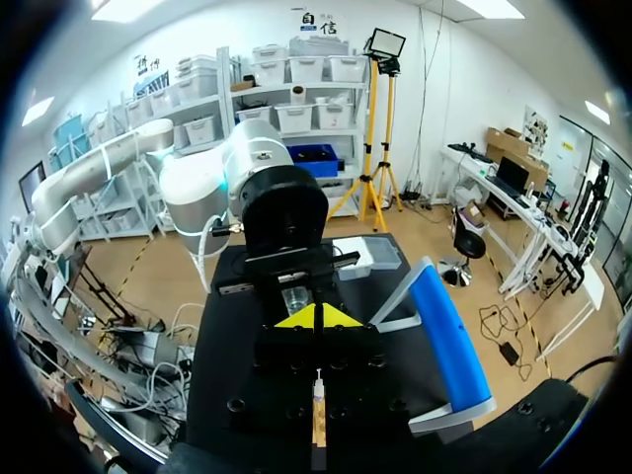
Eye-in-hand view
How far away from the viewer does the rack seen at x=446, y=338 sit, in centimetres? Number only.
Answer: 24.4
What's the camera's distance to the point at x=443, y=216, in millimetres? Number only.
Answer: 2276
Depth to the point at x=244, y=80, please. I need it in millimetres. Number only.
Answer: 1410
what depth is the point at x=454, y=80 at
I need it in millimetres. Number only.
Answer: 1688
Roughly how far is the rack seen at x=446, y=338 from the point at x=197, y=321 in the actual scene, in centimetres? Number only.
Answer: 158.6
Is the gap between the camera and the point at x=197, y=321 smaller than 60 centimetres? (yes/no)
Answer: no
